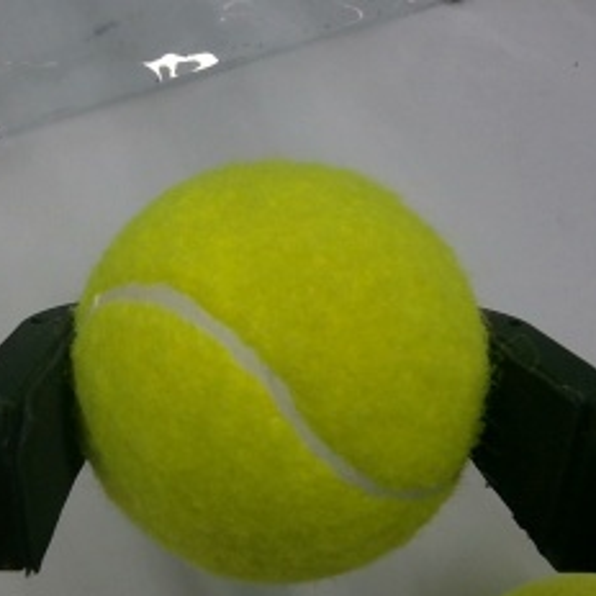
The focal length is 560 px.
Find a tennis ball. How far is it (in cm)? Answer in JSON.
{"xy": [281, 345], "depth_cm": 6.5}
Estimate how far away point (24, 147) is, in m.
0.202
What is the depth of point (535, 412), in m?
0.076
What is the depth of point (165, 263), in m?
0.071
